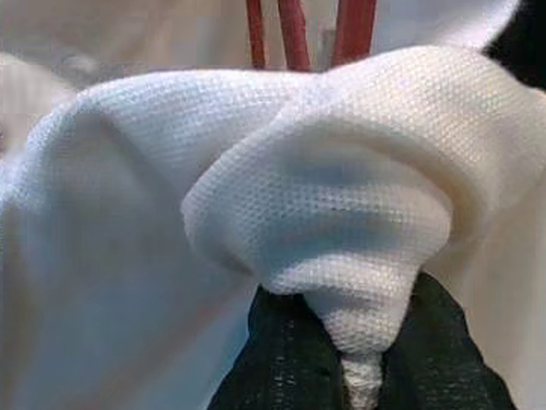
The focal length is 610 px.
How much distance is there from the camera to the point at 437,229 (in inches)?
2.74

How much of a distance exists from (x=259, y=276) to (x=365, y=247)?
1.4cm

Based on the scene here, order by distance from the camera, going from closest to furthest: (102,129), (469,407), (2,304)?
1. (469,407)
2. (102,129)
3. (2,304)

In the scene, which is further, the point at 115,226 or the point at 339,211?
the point at 115,226

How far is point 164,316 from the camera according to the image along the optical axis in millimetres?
114

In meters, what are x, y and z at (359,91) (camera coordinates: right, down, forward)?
(0.009, -0.012, 0.065)

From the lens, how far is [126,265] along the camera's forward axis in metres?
0.112

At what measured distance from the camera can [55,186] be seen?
0.334 feet

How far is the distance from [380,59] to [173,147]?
30 millimetres

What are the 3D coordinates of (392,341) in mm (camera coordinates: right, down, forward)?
(14, 15, 68)

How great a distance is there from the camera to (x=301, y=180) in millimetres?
66

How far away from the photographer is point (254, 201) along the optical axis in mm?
69

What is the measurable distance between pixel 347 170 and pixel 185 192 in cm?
3.0

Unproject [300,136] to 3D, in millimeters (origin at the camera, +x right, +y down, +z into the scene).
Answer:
(3, -7, 65)

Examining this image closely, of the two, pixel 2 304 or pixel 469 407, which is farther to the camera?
pixel 2 304

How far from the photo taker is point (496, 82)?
0.072 meters

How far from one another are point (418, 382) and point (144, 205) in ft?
0.180

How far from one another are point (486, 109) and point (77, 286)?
0.273 ft

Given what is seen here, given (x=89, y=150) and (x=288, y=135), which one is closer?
(x=288, y=135)

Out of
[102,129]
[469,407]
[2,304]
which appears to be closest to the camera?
[469,407]

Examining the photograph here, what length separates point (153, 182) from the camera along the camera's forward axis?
0.093m

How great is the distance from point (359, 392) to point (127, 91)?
51mm

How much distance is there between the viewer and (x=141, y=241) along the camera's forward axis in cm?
10.6
